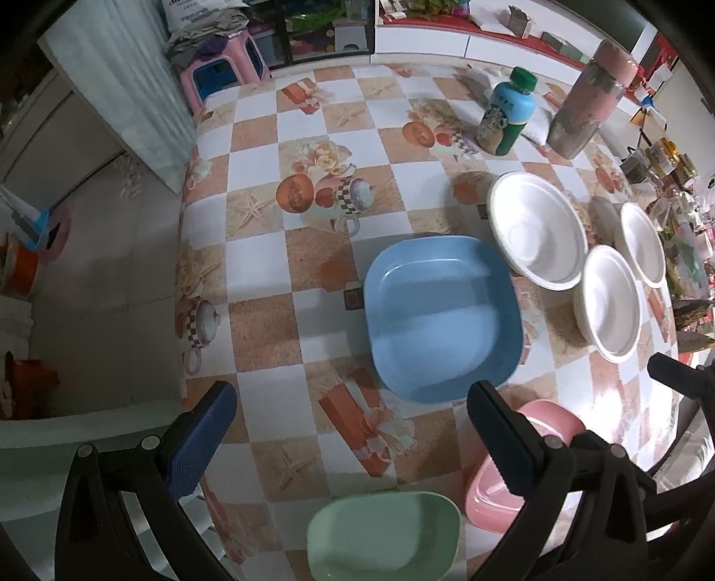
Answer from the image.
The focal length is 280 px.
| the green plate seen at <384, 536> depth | 7.4 inches |
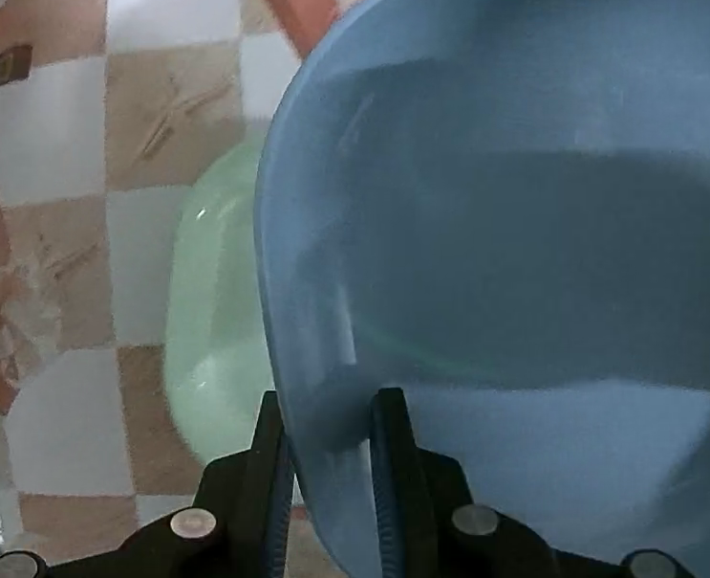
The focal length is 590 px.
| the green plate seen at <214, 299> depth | 8.5 inches |
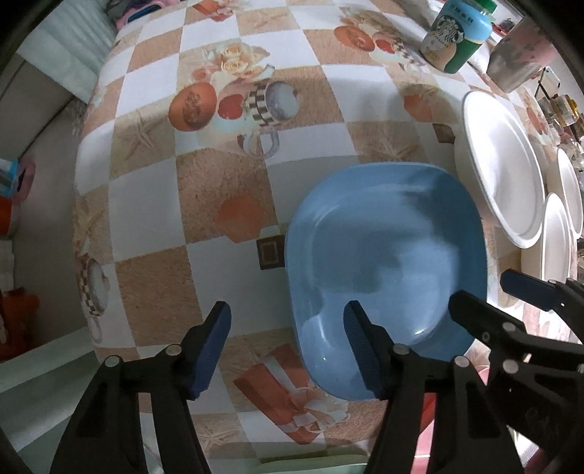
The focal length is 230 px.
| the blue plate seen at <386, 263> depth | 5.2 inches |
